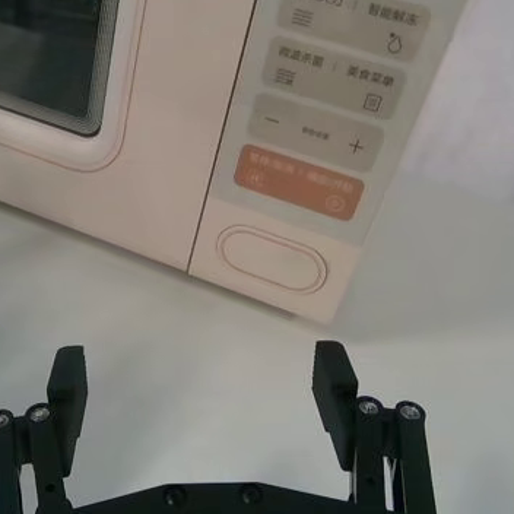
the wide cream pill-shaped button seen at 272,256 major axis length (centimetres) ... 5.7
lens-to-wide cream pill-shaped button seen at 272,256 distance (centimetres) ... 29.4
